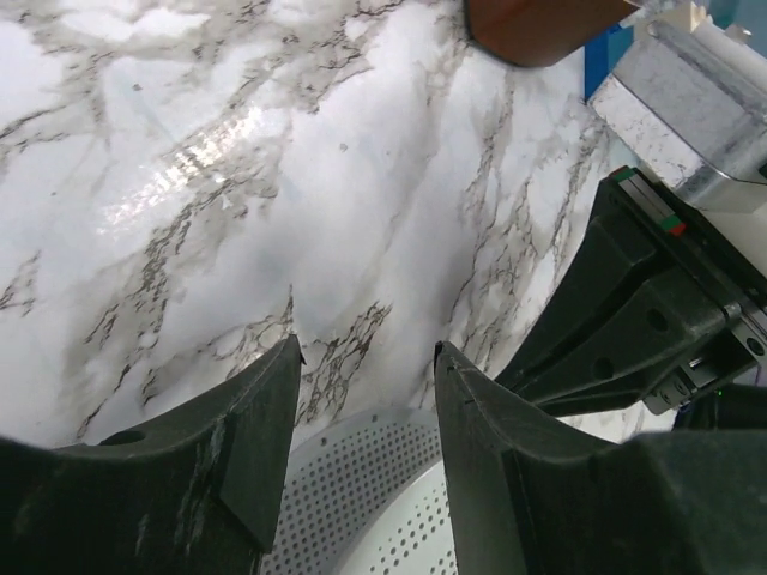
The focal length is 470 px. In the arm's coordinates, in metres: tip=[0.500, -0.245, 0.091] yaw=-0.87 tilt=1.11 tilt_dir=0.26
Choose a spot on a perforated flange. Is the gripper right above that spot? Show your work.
Perforated flange: pixel (344, 473)
Where the gripper would land: (272, 346)
Error right in the image ≈ 0.041 m
Error up in the image ≈ -0.062 m
Image right, in the arm's axes = (cos(yaw), sin(yaw)) = (cos(-0.87), sin(-0.87)) = (0.645, -0.764)
Image up, in the arm's axes = (-sin(yaw), cos(yaw)) = (0.764, 0.645)
Move = error right × image right + error up × image up = 0.041 × (0.645, -0.764) + (-0.062) × (0.764, 0.645) = (-0.021, -0.071) m
Goal = tip + move = (0.500, -0.245) + (-0.021, -0.071) = (0.479, -0.316) m
Distance to move = √((-0.021)² + (-0.071)²) = 0.074 m
Lined up (within 0.02 m)? 0.074 ≥ 0.02, so no
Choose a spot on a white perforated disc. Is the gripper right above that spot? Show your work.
White perforated disc: pixel (409, 539)
Where the gripper would land: (272, 346)
Error right in the image ≈ 0.082 m
Error up in the image ≈ -0.104 m
Image right, in the arm's axes = (cos(yaw), sin(yaw)) = (cos(-0.87), sin(-0.87)) = (0.645, -0.764)
Image up, in the arm's axes = (-sin(yaw), cos(yaw)) = (0.764, 0.645)
Move = error right × image right + error up × image up = 0.082 × (0.645, -0.764) + (-0.104) × (0.764, 0.645) = (-0.027, -0.130) m
Goal = tip + move = (0.500, -0.245) + (-0.027, -0.130) = (0.473, -0.375) m
Distance to move = √((-0.027)² + (-0.130)²) = 0.133 m
Lined up (within 0.02 m)? 0.133 ≥ 0.02, so no
